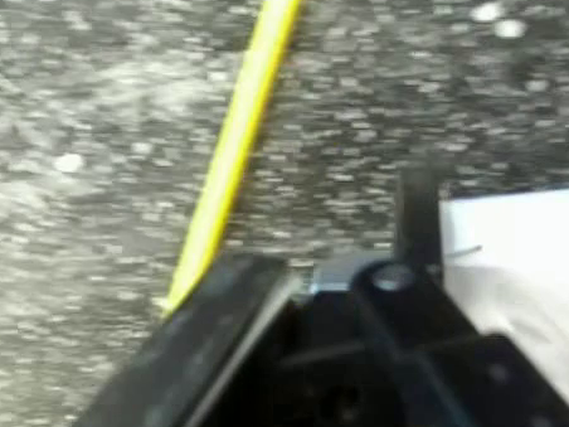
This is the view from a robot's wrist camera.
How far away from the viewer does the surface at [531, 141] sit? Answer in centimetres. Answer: 24.7cm.
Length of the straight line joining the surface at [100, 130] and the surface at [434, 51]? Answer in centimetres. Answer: 9.3cm.
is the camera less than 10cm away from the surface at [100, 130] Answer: No.
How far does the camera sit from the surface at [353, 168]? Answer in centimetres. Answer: 25.8cm.
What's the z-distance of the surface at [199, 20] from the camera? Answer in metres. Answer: 0.240m.
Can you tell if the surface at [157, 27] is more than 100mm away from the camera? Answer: Yes.
